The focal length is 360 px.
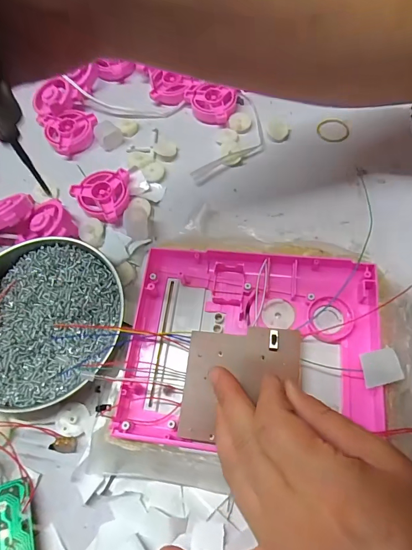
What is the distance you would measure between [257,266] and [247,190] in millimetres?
107

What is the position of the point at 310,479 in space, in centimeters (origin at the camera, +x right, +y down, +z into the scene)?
(4.3, 8.5, 15.1)

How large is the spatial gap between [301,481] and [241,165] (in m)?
0.282

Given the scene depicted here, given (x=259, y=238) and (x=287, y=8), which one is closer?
(x=287, y=8)

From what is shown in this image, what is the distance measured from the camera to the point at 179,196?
347 mm

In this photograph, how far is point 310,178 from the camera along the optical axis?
35.2cm

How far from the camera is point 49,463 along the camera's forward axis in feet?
0.845

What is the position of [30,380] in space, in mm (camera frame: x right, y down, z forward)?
(-130, 78, 270)

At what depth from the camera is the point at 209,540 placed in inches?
8.89

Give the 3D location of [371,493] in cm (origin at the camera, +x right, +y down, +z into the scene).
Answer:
(6.6, 8.7, 14.6)

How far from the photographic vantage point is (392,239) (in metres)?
0.306

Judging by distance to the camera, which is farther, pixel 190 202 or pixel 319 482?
pixel 190 202

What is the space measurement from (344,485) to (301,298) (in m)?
0.134

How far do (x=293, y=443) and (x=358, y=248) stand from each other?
0.203 metres

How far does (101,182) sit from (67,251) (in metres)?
0.077

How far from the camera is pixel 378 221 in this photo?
1.027ft

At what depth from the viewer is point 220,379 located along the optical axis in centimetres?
21.4

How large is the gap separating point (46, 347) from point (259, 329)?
16.5 cm

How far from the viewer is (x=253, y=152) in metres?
0.360

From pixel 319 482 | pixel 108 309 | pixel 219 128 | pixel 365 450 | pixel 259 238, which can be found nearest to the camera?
pixel 319 482

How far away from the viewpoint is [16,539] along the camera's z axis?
227 millimetres

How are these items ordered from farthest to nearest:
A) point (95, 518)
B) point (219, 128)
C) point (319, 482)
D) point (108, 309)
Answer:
1. point (219, 128)
2. point (108, 309)
3. point (95, 518)
4. point (319, 482)

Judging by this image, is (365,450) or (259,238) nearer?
(365,450)
